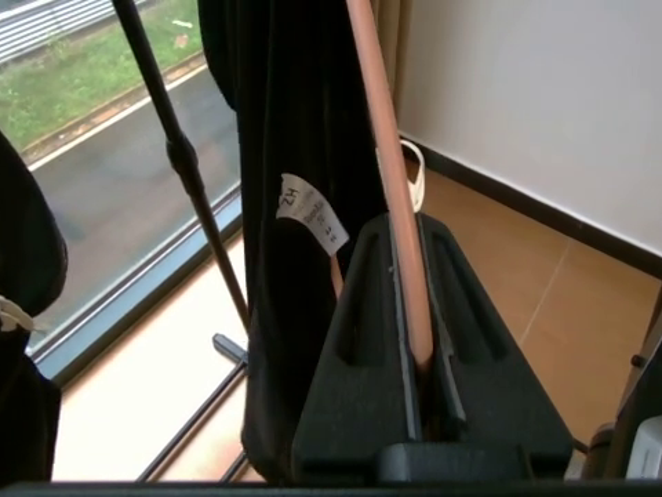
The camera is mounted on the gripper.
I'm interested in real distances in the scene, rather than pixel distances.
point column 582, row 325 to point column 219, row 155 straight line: 1.26 m.
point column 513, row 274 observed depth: 1.42 m.
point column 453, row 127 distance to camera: 1.51 m.
